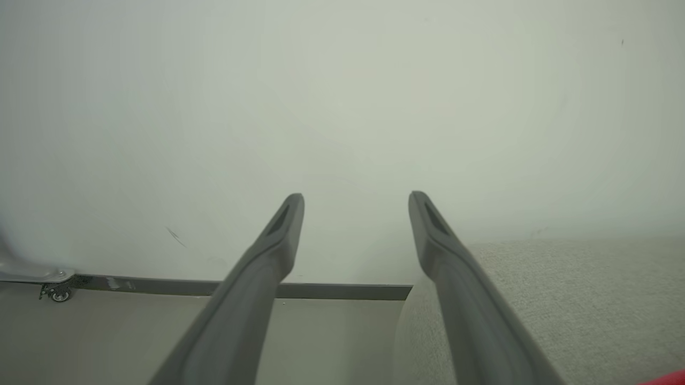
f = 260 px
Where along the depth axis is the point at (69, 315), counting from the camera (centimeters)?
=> It's roughly 63.2 centimeters from the lens.
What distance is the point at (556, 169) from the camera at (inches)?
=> 21.4 inches.
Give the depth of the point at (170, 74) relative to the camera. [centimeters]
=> It's 47.1 centimeters away.
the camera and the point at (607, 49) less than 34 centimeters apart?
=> no
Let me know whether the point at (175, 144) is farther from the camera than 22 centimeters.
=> yes
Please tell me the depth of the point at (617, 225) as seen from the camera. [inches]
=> It's 23.9 inches away.
